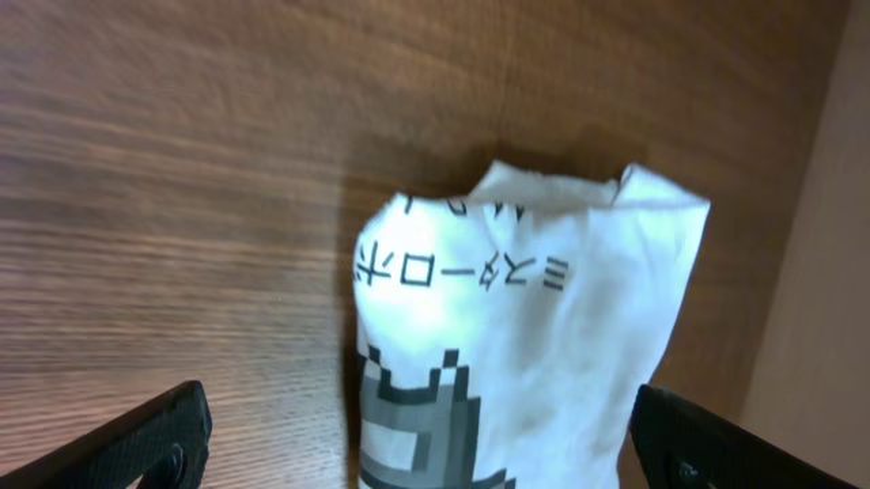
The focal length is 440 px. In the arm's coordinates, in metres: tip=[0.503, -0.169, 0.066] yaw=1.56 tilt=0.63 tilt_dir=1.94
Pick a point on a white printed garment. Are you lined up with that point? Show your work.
White printed garment: at (521, 279)
Going straight down, the gripper lands at: (314, 305)
Error right in the picture ≈ 0.075 m
Error up in the picture ≈ 0.004 m
Picture right, in the arm's axes = (cos(yaw), sin(yaw)) = (cos(1.56), sin(1.56)) = (0.011, 1.000)
Picture up, in the arm's axes = (-sin(yaw), cos(yaw)) = (-1.000, 0.011)
Move = error right * picture right + error up * picture up = 0.075 * (0.011, 1.000) + 0.004 * (-1.000, 0.011) = (-0.003, 0.075) m
New position = tip + move = (0.503, -0.169) + (-0.003, 0.075) = (0.500, -0.094) m
Length of the move = sqrt((-0.003)^2 + 0.075^2) = 0.075 m
Lined up (within 0.02 m)? 0.075 >= 0.02, so no
